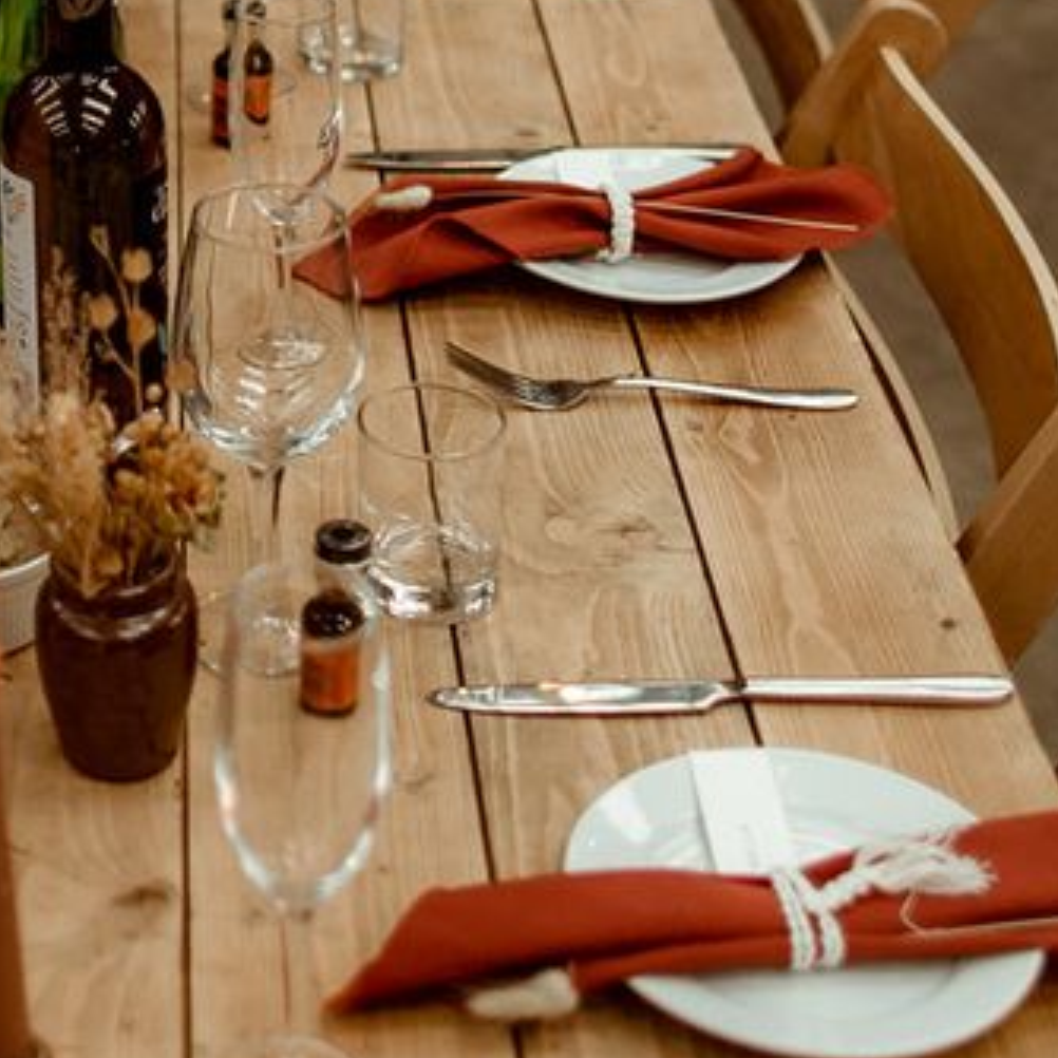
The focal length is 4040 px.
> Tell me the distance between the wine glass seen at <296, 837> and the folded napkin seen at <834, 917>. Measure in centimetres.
Around 21.2 centimetres
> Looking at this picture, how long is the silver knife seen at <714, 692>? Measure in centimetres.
Around 22.5 centimetres
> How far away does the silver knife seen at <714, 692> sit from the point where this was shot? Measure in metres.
Around 1.564 metres
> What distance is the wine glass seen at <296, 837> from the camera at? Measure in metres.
Around 1.357 metres
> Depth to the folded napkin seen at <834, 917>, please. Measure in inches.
Around 56.4 inches
